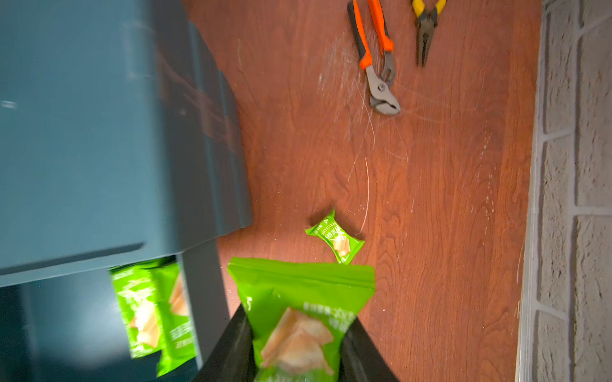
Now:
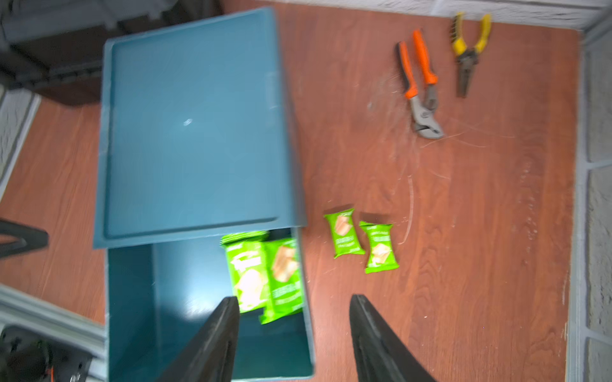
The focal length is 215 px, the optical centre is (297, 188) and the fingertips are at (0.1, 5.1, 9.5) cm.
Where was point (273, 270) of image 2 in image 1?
[171, 303]
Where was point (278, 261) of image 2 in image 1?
[177, 290]
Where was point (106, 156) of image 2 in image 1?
out of view
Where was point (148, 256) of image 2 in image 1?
[14, 297]
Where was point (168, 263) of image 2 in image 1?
[45, 300]
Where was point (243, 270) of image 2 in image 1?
[137, 302]
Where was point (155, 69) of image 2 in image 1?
out of view
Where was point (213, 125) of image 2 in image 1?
[57, 107]
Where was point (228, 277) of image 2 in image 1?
[119, 313]
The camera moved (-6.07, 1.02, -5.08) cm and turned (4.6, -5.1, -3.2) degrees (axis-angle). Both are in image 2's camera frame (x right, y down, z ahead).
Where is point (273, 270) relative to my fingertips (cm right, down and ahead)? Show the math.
Match in image 1: (171, 303)
Lens distortion: small
Without the rotation = (171, 303) rotated by (-4.6, 5.1, 3.2) degrees = (184, 313)
Disparity in x = 184 - 273 = -89 px
Pixels from centre = 184 - 297 = -113 px
Depth = (focal length · move right - pixels from centre · move ahead) / disparity = (215 · (-6.07) - (-113) · (-5.08)) / (-89) = (-1305.05 - 574.04) / (-89) = -1879.09 / (-89) = 21.1 cm
Right of the camera ≈ -2.4 cm
Down from the camera ≈ 7.5 cm
Offset = (right, down, depth) - fingertips = (-2.4, 7.5, 21.1) - (0.1, 5.1, 9.5) = (-2.5, 2.4, 11.6) cm
Between the fingers? no
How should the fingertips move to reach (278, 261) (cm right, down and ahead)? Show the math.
Match in image 1: (177, 290)
Lens distortion: small
Without the rotation = (177, 290) rotated by (-4.6, 5.1, 3.2) degrees = (191, 300)
Disparity in x = 191 - 278 = -87 px
Pixels from centre = 191 - 297 = -106 px
Depth = (focal length · move right - pixels from centre · move ahead) / disparity = (215 · (-6.07) - (-106) · (-5.08)) / (-87) = (-1305.05 - 538.48) / (-87) = -1843.53 / (-87) = 21.2 cm
Right of the camera ≈ -1.9 cm
Down from the camera ≈ 6.7 cm
Offset = (right, down, depth) - fingertips = (-1.9, 6.7, 21.2) - (0.1, 5.1, 9.5) = (-2.0, 1.6, 11.7) cm
Between the fingers? no
